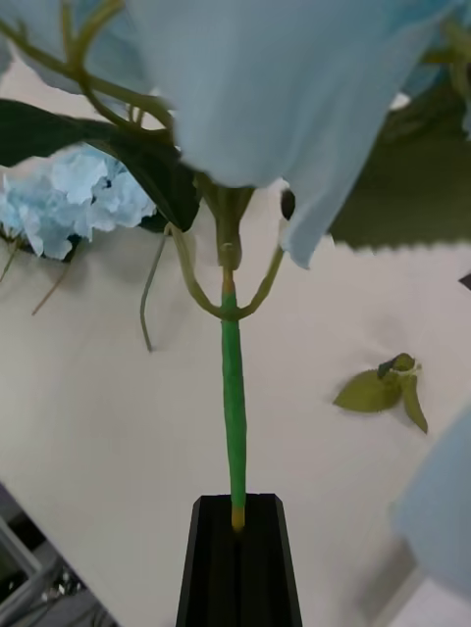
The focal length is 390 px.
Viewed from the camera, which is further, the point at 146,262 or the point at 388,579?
the point at 146,262

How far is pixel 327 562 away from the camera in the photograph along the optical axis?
402mm

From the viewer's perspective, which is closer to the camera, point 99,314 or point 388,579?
point 388,579

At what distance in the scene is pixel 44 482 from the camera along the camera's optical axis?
54.5cm

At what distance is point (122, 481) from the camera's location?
1.640 ft

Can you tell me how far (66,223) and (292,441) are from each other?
0.367 meters

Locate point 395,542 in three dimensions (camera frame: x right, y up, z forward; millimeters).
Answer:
(165, -228, 381)

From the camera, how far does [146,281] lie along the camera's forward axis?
0.518m

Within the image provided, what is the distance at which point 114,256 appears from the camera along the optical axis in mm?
542

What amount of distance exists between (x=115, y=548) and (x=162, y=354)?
25.9 cm

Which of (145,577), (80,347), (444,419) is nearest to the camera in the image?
(444,419)

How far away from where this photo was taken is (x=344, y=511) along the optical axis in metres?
0.401

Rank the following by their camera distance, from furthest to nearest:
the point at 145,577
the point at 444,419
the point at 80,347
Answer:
the point at 80,347, the point at 145,577, the point at 444,419

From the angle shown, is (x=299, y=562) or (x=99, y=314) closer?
(x=299, y=562)

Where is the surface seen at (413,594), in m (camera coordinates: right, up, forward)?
(0.169, -0.258, 0.352)

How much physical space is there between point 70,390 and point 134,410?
11.2 cm

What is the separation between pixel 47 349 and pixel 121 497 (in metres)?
0.237

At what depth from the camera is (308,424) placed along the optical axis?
1.391 ft

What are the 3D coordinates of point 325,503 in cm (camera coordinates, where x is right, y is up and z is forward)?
(10.1, -20.2, 40.9)

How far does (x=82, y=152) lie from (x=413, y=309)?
422 mm

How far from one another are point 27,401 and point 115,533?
0.756 feet

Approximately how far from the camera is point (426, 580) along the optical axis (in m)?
0.350

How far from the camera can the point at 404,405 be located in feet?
1.280
